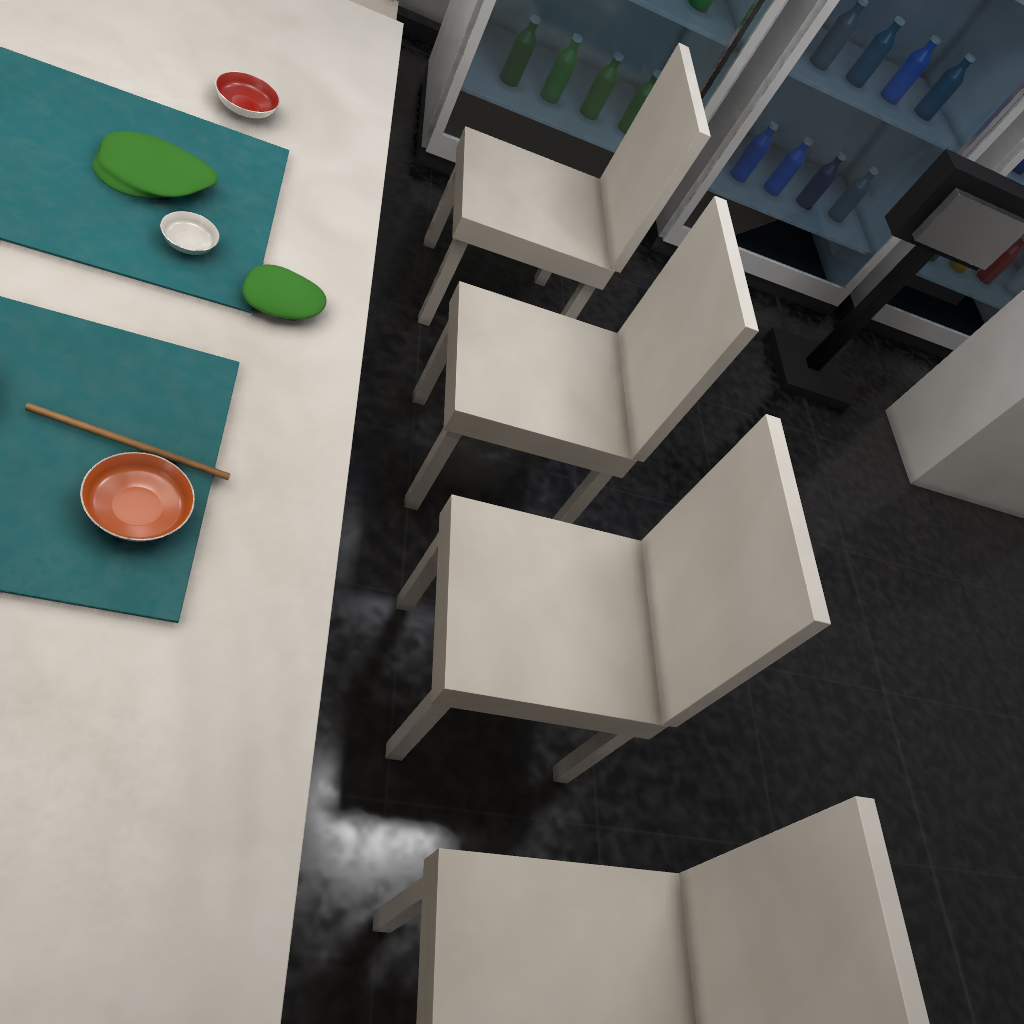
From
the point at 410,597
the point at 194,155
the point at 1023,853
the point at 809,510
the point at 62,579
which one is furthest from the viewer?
the point at 809,510

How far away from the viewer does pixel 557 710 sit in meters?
2.006

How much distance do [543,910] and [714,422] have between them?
2349mm

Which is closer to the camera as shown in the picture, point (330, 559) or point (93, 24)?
point (330, 559)

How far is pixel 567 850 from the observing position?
235.8 cm

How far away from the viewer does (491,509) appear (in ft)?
7.323

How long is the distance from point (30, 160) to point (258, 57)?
810mm

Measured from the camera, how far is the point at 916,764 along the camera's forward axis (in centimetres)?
304.5

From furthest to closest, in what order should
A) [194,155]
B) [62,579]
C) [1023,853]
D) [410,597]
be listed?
1. [1023,853]
2. [410,597]
3. [194,155]
4. [62,579]

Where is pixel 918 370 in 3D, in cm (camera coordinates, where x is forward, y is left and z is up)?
(457.1, -209.0, 72.8)

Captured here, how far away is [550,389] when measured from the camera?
2.570 metres

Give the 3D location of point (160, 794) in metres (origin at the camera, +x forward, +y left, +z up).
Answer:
(1.322, 0.523, -0.420)

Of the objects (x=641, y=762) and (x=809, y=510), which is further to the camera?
(x=809, y=510)

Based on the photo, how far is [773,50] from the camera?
137.34 inches

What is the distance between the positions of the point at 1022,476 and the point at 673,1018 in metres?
3.159

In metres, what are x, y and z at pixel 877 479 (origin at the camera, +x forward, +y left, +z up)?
(3.884, -1.597, 0.142)

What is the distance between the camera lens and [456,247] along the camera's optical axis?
9.749 ft

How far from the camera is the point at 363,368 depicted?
9.870 feet

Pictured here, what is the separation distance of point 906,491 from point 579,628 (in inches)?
94.96

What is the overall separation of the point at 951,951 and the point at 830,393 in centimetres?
229.3

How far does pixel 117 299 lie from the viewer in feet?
5.870

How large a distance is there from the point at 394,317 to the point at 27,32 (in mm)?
1385

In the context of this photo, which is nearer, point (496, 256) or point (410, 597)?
point (410, 597)
